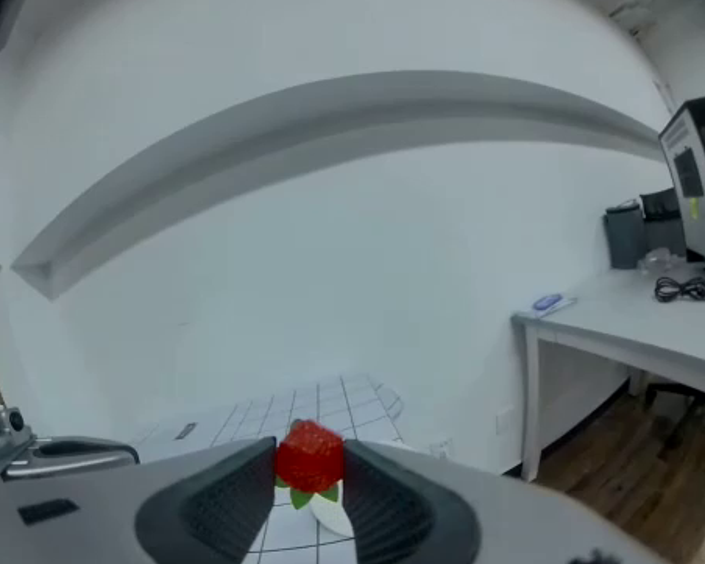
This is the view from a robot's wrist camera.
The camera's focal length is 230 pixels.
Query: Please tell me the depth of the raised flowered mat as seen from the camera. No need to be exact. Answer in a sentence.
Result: I don't see the raised flowered mat anywhere in the frame.
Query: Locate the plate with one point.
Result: 331,508
